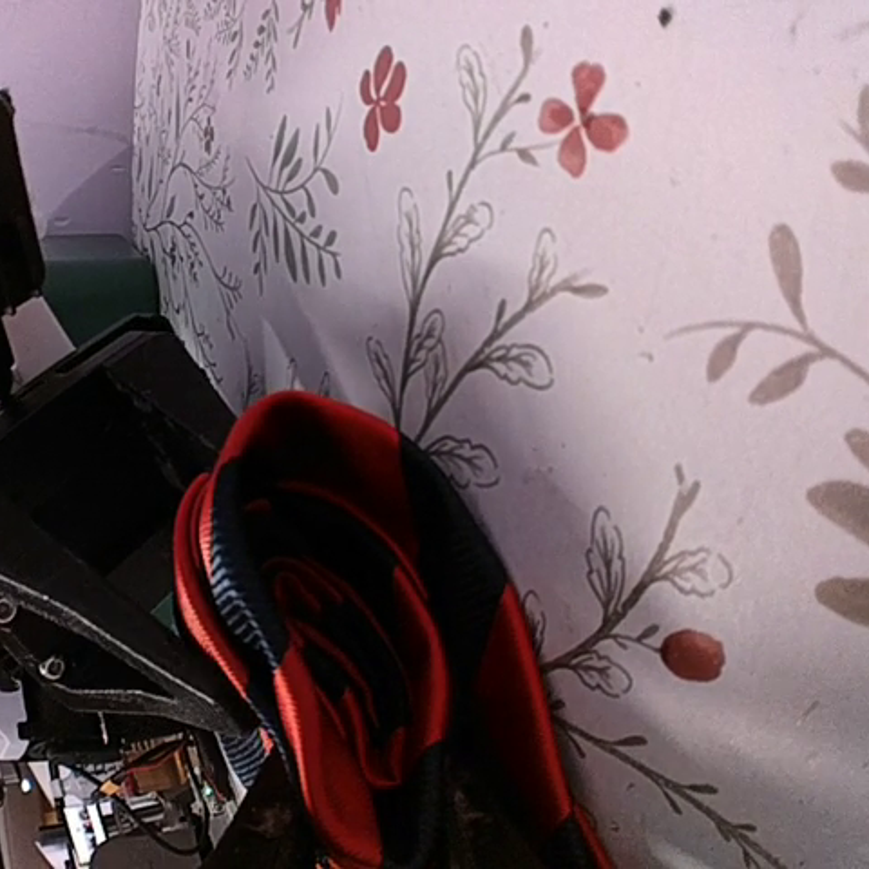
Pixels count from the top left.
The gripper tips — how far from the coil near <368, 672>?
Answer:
24 mm
